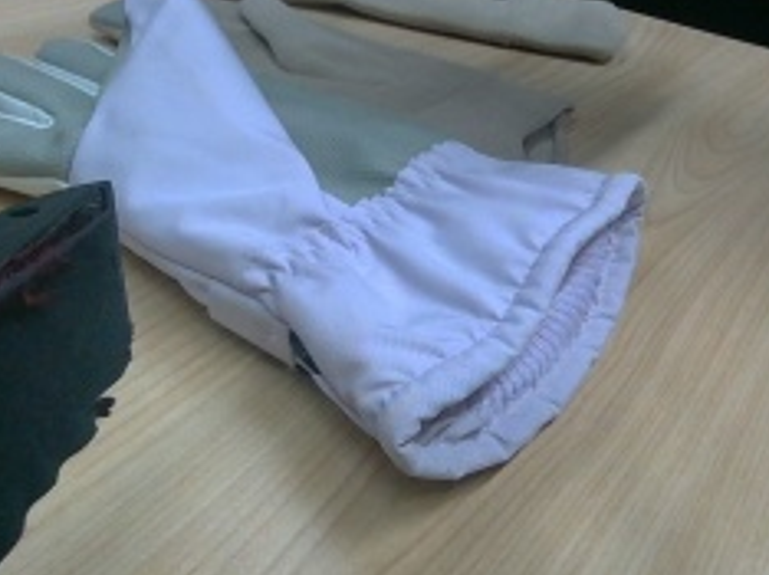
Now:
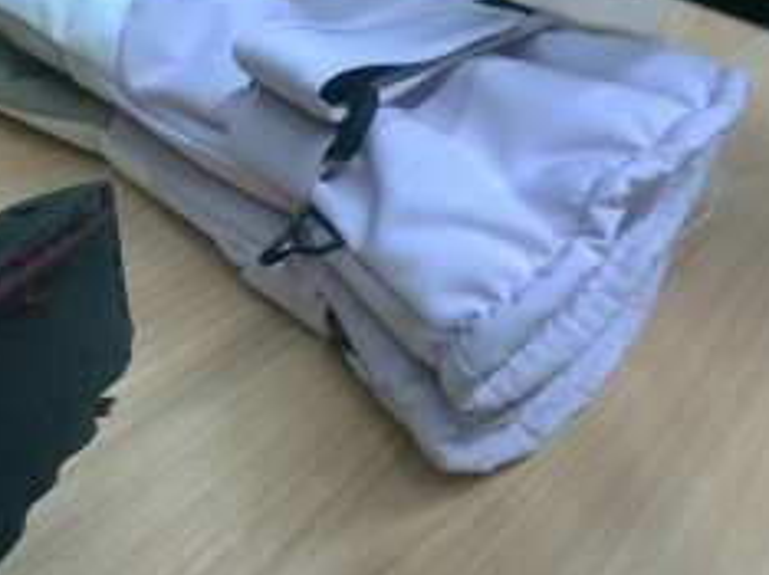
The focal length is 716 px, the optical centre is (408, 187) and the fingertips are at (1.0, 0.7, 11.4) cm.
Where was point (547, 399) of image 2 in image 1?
[515, 409]
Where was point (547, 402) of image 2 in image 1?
[516, 412]
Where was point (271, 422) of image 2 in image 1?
[254, 446]
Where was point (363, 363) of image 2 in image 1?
[333, 386]
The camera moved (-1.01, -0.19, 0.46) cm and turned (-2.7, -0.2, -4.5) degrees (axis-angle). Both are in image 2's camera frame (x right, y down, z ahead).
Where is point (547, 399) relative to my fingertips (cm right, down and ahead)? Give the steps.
Same point in image 1: (515, 409)
Lens distortion: small
Corrected for the turn = (515, 409) rotated by (2.7, 0.2, 4.5) degrees = (500, 380)
Parallax in x = 500 − 547 = -47 px
Pixels from centre = 500 − 408 = 92 px
Depth = (focal length × move right − pixels from centre × move ahead) ÷ parallax = (716 × (-1.01) − 92 × 0.46) ÷ (-47) = (-723.16 − 42.32) ÷ (-47) = -765.48 ÷ (-47) = 16.3 cm
Right of the camera = (x − centre x) × depth ÷ focal length = (547 − 408) × 16.3 ÷ 716 = 3.2 cm
Down from the camera = (y − centre y) × depth ÷ focal length = (399 − 187) × 16.3 ÷ 716 = 4.8 cm
Offset = (right, down, depth) − fingertips = (3.2, 4.8, 16.3) − (1.0, 0.7, 11.4) = (2.2, 4.1, 4.9) cm
Between the fingers? no
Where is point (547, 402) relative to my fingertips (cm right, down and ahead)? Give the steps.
Same point in image 1: (516, 412)
Lens distortion: small
Corrected for the turn = (516, 412) rotated by (2.7, 0.2, 4.5) degrees = (501, 383)
Parallax in x = 501 − 547 = -46 px
Pixels from centre = 501 − 408 = 93 px
Depth = (focal length × move right − pixels from centre × move ahead) ÷ parallax = (716 × (-1.01) − 93 × 0.46) ÷ (-46) = (-723.16 − 42.78) ÷ (-46) = -765.94 ÷ (-46) = 16.7 cm
Right of the camera = (x − centre x) × depth ÷ focal length = (547 − 408) × 16.7 ÷ 716 = 3.2 cm
Down from the camera = (y − centre y) × depth ÷ focal length = (402 − 187) × 16.7 ÷ 716 = 5.0 cm
Offset = (right, down, depth) − fingertips = (3.2, 5.0, 16.7) − (1.0, 0.7, 11.4) = (2.2, 4.3, 5.3) cm
Between the fingers? no
